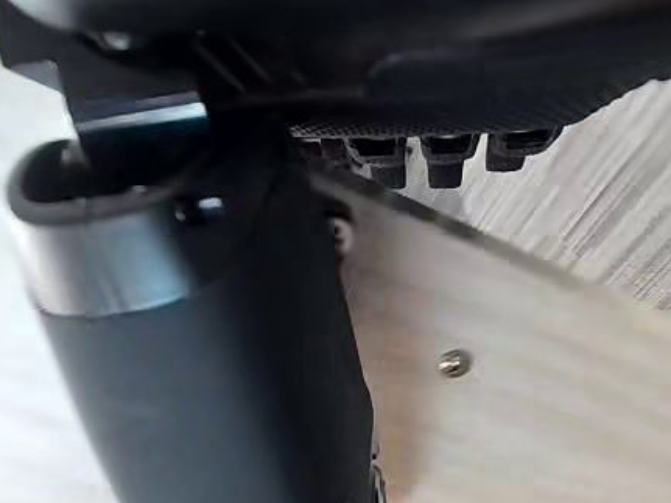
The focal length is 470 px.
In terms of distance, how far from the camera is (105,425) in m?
0.06

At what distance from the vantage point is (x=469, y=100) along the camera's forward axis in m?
0.05

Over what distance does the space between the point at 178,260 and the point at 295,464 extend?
2.9cm

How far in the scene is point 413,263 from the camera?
9.0 centimetres

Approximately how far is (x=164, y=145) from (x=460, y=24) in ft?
0.10

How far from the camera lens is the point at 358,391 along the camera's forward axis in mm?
73

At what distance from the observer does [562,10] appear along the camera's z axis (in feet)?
0.15

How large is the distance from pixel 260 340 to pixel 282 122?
2.6cm

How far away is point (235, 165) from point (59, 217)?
1.8 centimetres

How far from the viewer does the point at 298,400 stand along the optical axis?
6.1 cm

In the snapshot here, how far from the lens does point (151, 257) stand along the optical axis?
47 millimetres

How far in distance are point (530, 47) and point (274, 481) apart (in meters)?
0.06

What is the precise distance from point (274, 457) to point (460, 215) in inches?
2.11

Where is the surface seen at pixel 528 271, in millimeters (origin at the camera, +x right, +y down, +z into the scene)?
(39, 4, 91)

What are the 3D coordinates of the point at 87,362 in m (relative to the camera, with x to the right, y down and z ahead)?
(-0.029, 0.013, 0.060)

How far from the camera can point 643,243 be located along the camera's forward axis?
0.292ft

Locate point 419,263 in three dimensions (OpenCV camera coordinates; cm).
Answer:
(1.7, 0.2, 9.0)

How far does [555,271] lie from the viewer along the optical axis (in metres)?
0.09
